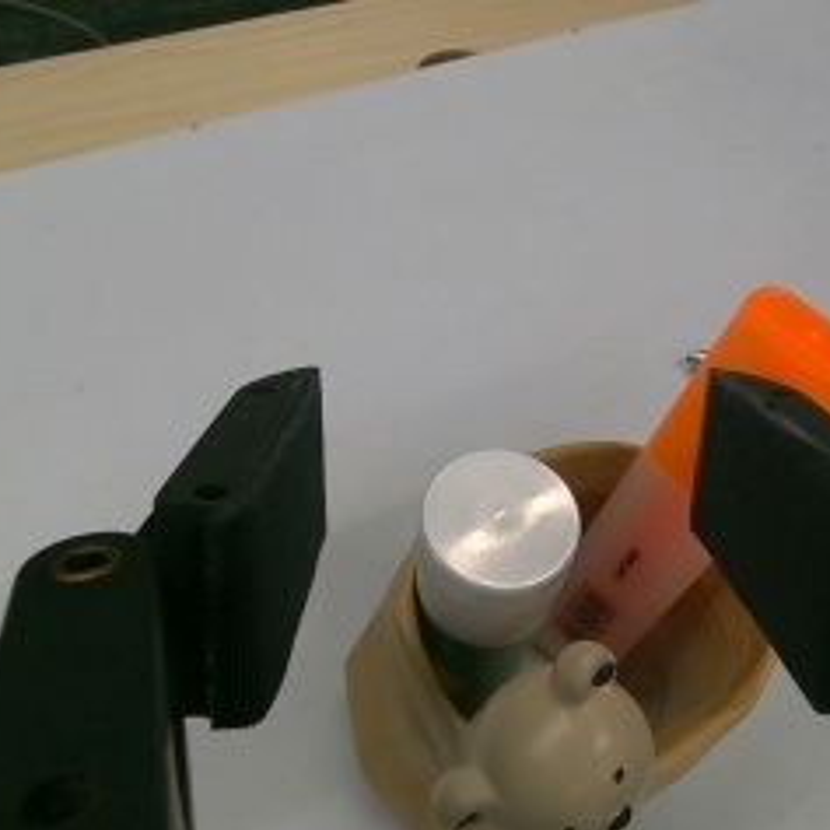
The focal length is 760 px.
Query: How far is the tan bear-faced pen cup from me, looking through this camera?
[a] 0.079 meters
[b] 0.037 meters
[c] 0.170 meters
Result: [c] 0.170 meters
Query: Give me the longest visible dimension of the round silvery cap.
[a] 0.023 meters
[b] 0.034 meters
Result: [b] 0.034 meters
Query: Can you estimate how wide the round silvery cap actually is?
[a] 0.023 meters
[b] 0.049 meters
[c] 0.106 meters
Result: [a] 0.023 meters
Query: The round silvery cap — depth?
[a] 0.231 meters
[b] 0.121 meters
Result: [b] 0.121 meters
